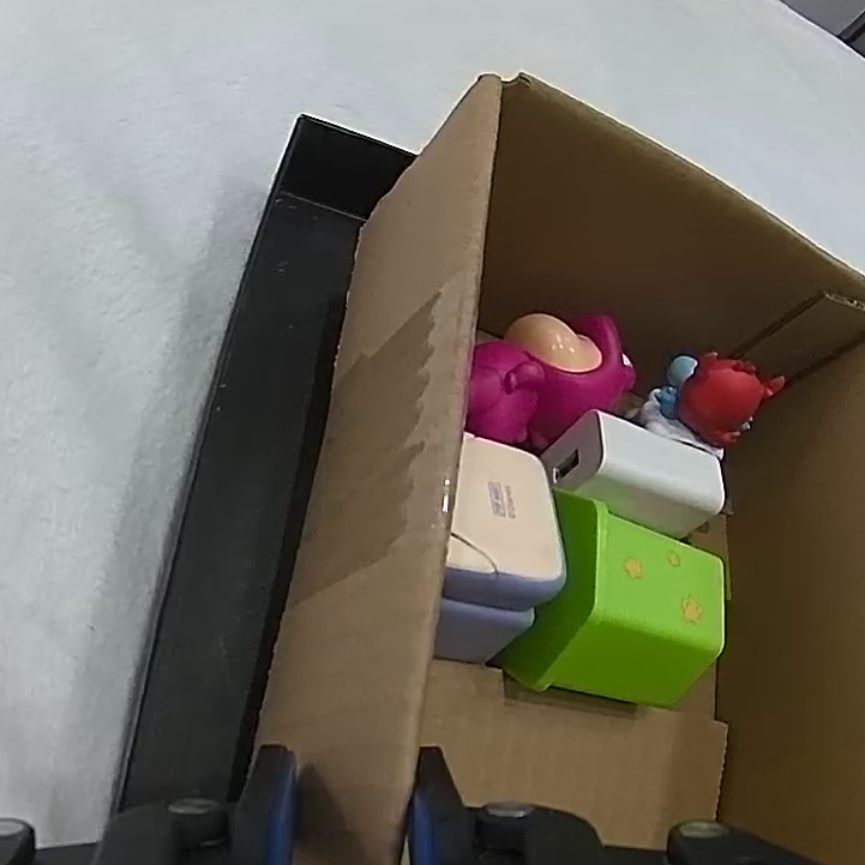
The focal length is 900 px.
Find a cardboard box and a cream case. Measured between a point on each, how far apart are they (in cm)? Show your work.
Cardboard box: at (821, 593), depth ≈ 24.1 cm
Cream case: at (502, 522), depth ≈ 20.9 cm
Offset across the image ≈ 10.6 cm
Depth offset = 24.1 − 20.9 = 3.2 cm
Total distance = √(offset across the image² + depth offset²) = √(10.6² + 3.2²) = 11.1 cm
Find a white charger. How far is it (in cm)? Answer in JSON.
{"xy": [641, 474], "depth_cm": 23.6}
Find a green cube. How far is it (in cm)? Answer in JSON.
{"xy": [617, 619], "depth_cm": 21.5}
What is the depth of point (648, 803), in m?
0.24
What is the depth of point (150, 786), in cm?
21.0
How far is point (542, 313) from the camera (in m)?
0.27
